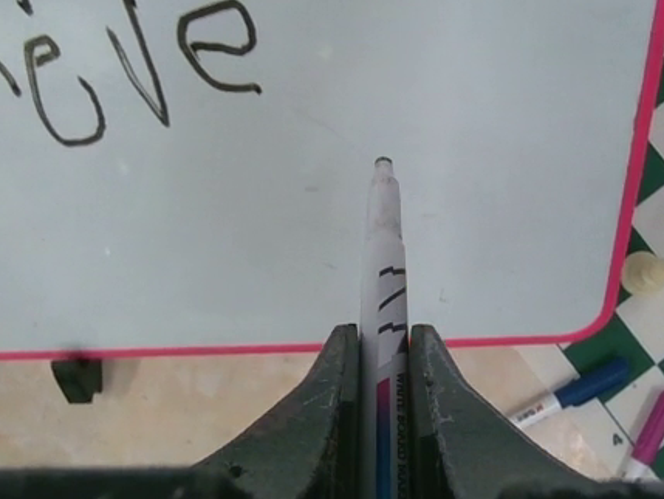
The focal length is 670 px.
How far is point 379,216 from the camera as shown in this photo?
0.160 metres

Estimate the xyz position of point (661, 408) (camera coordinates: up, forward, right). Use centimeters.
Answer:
(-8.6, 34.2, 17.7)

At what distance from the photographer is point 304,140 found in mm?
274

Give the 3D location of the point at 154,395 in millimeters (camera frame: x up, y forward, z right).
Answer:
(-83, 392, -99)

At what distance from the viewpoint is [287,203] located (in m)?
0.295

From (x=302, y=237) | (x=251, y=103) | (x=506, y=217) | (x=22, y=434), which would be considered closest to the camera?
(x=251, y=103)

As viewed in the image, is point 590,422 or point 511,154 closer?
point 511,154

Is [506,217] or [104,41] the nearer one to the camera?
[104,41]

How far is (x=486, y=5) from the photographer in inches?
9.00

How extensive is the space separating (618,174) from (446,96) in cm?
8.2

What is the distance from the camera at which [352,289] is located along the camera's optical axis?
326 mm

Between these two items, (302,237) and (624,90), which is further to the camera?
(302,237)

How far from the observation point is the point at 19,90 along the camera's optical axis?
272mm

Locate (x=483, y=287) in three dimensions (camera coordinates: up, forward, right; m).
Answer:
(-0.018, 0.317, 0.073)

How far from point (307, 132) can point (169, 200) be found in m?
0.073

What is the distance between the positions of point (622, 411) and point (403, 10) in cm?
24.8

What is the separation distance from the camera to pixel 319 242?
0.309 m

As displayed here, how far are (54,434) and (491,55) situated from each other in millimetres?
320

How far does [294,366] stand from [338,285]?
7.7 cm

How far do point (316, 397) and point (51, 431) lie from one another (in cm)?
35.0

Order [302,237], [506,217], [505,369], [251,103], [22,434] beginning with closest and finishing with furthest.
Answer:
[251,103], [506,217], [302,237], [505,369], [22,434]

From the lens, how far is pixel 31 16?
0.823 feet

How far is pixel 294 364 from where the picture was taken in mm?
381
